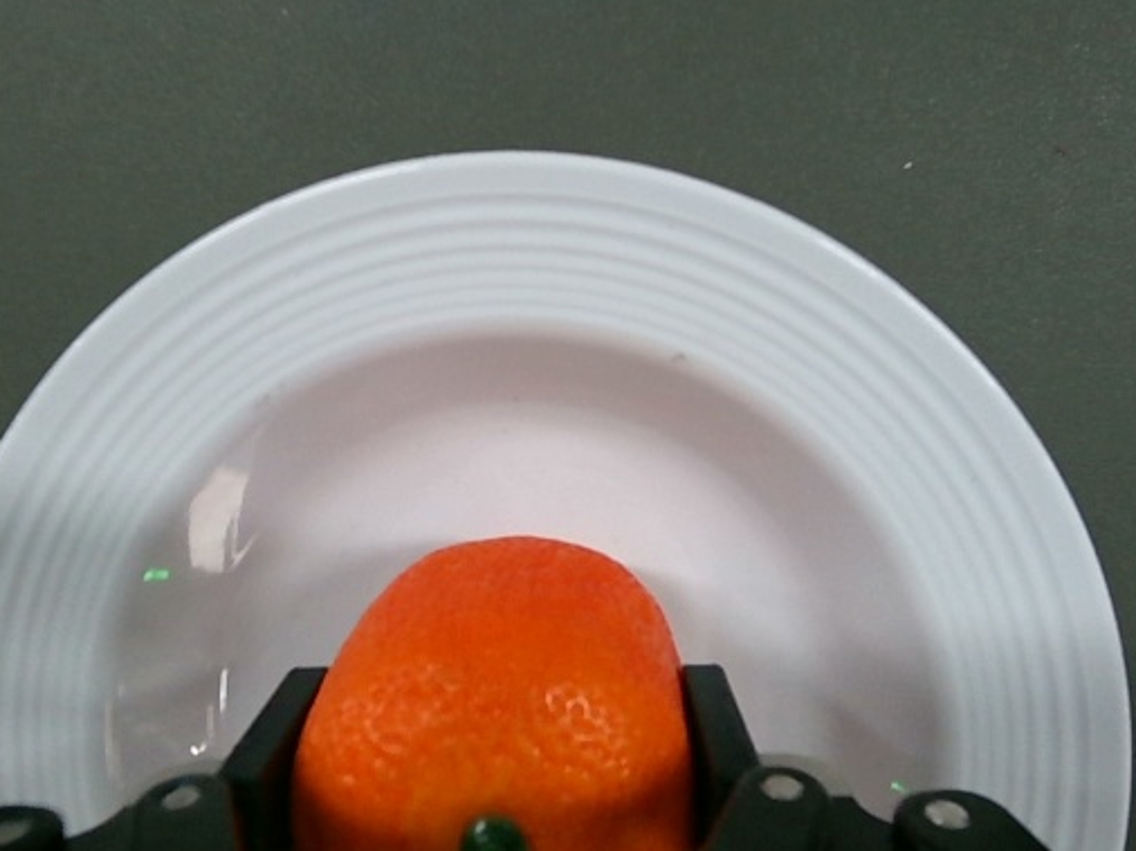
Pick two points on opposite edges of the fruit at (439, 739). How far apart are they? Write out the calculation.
True size ~ 5.9 cm
Opposite edges: (299, 739), (690, 739)
Size in pixels = 690 - 299 = 391 px
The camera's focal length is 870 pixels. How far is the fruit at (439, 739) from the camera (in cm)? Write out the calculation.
Distance from the camera = focal length * true size / size in pixels = 870 * 5.9 / 391 = 13.1 cm
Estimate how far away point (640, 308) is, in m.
0.159
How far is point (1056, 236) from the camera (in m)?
0.180
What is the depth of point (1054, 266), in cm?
18.1
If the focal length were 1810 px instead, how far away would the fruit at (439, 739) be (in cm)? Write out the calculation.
Distance from the camera = focal length * true size / size in pixels = 1810 * 5.9 / 391 = 27.3 cm
